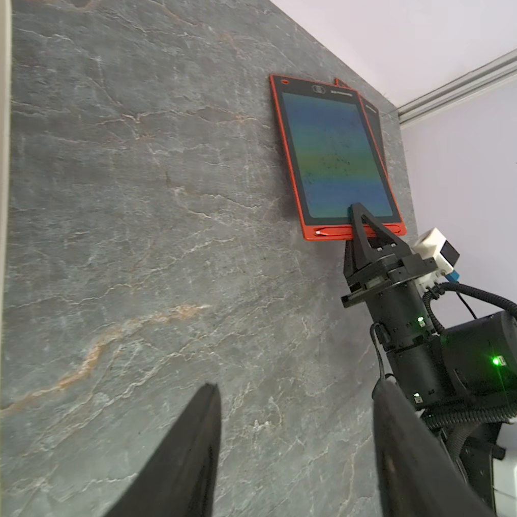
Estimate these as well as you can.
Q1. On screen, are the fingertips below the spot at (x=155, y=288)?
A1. Yes.

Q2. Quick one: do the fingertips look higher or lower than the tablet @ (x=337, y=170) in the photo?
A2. In the photo, the fingertips appear lower than the tablet @ (x=337, y=170).

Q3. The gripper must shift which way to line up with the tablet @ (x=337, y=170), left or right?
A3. right

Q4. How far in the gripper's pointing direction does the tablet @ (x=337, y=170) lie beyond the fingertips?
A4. That'd be 34.9 cm.

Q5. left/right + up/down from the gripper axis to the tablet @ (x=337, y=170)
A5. It's 6.2 cm right and 6.7 cm down in the gripper's frame.

